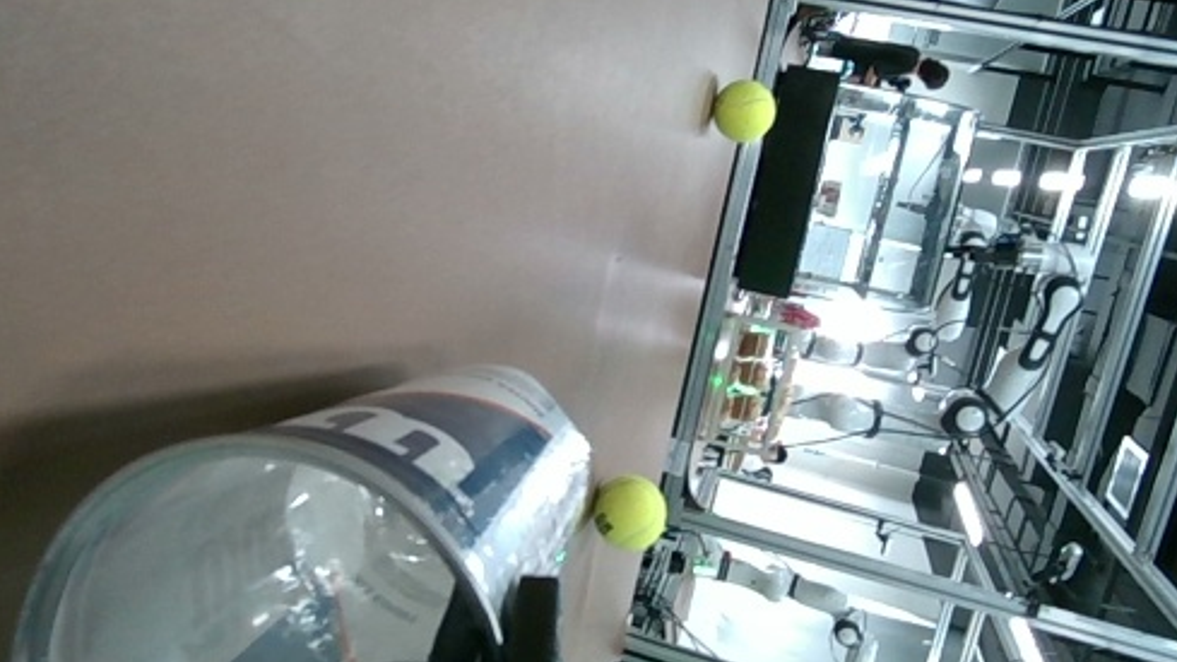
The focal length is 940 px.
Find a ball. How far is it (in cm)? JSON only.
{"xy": [629, 506], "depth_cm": 84.0}
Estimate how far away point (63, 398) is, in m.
0.17
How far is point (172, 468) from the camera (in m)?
0.15
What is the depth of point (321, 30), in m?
0.23
